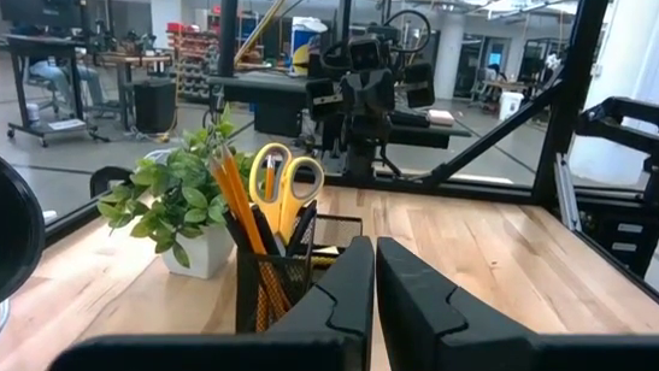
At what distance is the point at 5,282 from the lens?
0.719ft

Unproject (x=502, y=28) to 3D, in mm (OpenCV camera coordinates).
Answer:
(1827, -1655, 4036)

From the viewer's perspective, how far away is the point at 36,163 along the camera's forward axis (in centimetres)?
278.8

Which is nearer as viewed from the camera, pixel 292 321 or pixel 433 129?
pixel 292 321

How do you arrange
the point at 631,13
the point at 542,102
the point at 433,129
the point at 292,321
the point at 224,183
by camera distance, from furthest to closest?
the point at 631,13, the point at 433,129, the point at 542,102, the point at 224,183, the point at 292,321

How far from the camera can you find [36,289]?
1.311 feet

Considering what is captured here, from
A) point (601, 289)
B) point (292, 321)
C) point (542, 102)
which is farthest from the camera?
point (542, 102)

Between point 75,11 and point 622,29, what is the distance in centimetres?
442.2

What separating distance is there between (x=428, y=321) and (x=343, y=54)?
1.813 feet

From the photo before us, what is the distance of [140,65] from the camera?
12.609ft

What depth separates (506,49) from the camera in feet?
13.41

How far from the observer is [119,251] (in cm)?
47.0

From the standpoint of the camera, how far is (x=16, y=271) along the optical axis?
220mm

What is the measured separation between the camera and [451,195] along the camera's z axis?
765mm

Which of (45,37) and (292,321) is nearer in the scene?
(292,321)

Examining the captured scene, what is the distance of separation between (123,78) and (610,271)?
4.10 meters

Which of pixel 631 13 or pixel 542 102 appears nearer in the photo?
pixel 542 102

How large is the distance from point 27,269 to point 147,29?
4507 mm

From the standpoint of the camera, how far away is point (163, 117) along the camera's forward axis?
3.65 metres

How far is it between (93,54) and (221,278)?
402.8cm

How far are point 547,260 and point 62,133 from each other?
3.78 m

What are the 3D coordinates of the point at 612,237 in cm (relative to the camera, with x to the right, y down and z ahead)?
(53.1, 9.8, 71.1)

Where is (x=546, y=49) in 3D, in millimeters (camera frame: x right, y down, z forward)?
(2294, -1433, 4036)
